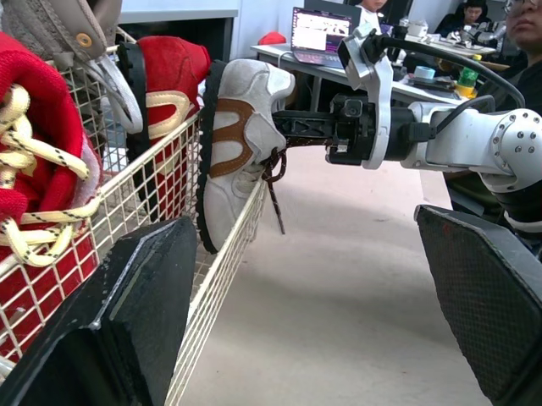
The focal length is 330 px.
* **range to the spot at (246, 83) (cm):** 24.9
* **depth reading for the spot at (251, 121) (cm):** 25.1
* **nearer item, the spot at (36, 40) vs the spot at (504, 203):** spot at (36, 40)
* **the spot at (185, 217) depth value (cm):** 9.2
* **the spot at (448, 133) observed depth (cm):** 27.8
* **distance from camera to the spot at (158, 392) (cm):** 6.7
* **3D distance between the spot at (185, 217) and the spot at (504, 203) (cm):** 33.9
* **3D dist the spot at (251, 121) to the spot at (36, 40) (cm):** 14.3
